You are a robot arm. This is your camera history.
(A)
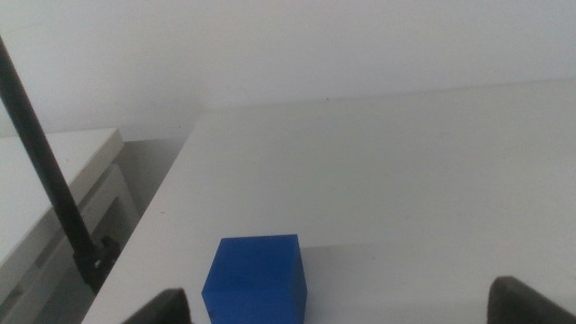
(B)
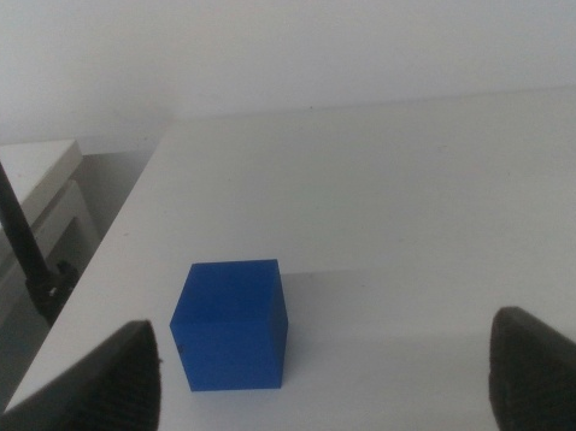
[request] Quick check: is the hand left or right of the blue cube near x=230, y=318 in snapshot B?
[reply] right
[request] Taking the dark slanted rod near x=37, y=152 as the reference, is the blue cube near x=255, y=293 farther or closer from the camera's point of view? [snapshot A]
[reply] closer
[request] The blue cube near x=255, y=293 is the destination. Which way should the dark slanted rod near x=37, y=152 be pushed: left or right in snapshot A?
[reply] right
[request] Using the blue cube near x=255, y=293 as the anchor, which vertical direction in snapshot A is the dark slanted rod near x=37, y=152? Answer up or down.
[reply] up
